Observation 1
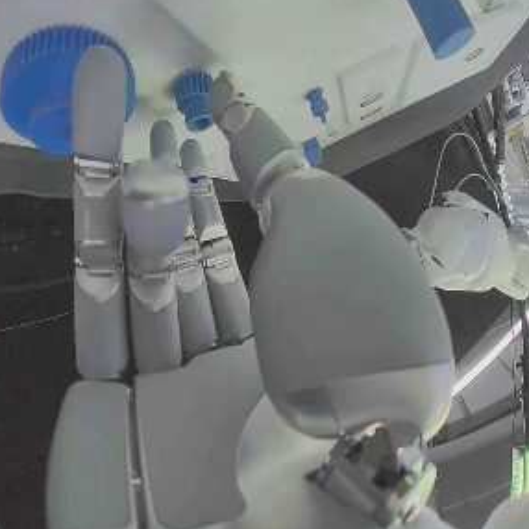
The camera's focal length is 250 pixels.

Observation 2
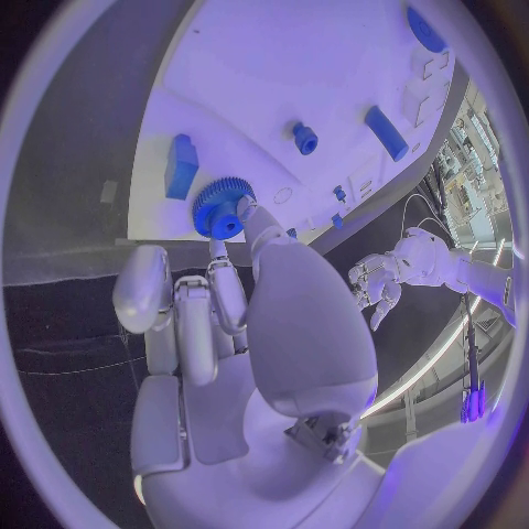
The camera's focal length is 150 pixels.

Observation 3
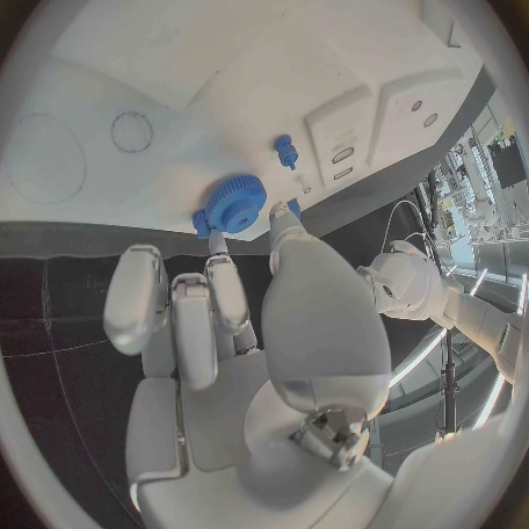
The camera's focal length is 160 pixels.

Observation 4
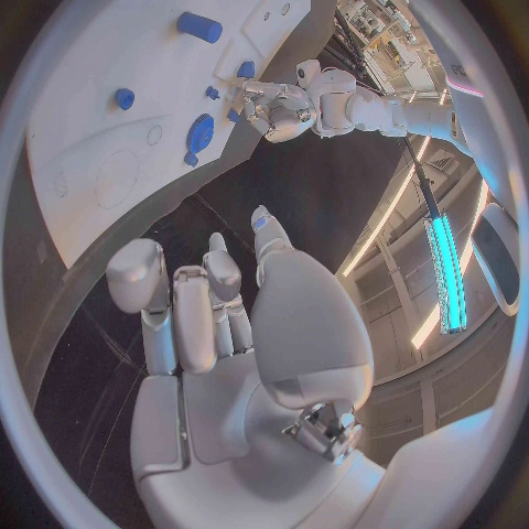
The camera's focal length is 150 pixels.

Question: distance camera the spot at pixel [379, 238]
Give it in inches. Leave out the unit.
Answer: 86.8

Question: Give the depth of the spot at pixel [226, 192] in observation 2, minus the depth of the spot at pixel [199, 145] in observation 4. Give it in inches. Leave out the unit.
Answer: -3.9

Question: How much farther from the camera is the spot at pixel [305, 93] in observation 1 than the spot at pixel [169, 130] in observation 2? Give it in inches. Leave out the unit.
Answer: 4.1

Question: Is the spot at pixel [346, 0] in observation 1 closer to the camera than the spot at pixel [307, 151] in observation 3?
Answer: Yes

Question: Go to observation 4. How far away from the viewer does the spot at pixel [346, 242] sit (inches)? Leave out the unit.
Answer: 47.2

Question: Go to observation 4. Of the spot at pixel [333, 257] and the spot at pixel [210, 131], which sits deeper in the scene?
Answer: spot at pixel [333, 257]

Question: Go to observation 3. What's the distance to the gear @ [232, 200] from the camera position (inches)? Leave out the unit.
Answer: 5.1

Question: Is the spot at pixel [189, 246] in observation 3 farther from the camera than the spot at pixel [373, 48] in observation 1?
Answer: Yes

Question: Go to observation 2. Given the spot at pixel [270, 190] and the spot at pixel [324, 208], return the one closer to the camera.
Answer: spot at pixel [270, 190]

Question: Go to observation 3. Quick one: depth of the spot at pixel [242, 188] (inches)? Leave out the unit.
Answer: 4.9

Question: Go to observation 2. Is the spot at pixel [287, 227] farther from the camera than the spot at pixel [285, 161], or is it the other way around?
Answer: spot at pixel [287, 227]

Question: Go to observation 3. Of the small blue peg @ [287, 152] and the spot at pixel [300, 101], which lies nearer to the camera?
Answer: spot at pixel [300, 101]

